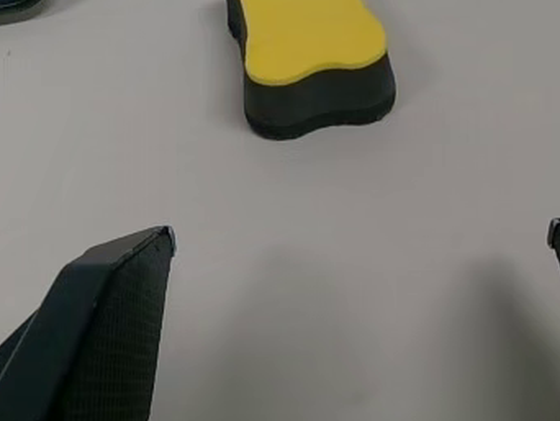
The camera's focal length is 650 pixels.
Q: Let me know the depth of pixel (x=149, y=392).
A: Maybe 8.7 centimetres.
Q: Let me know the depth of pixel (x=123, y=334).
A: Maybe 7.7 centimetres.
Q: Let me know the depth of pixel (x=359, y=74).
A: Maybe 15.2 centimetres.
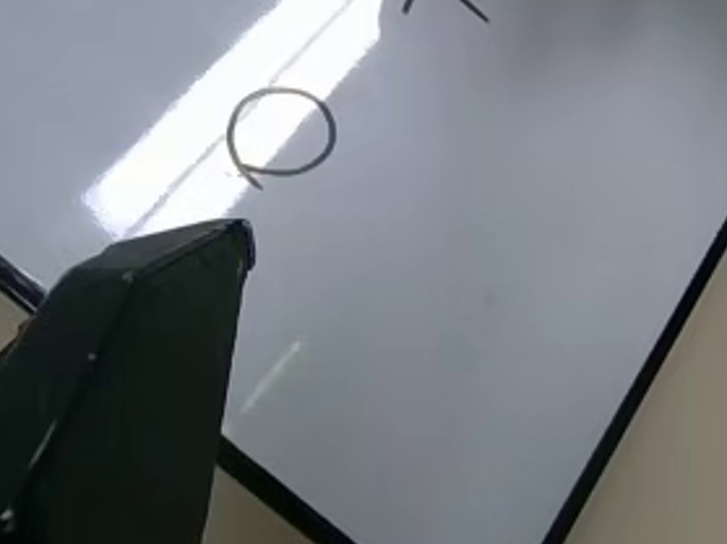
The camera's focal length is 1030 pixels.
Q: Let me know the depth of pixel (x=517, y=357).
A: Maybe 26.0 centimetres.
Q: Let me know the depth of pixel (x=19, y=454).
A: Maybe 6.6 centimetres.
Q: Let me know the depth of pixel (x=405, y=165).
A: Maybe 26.3 centimetres.
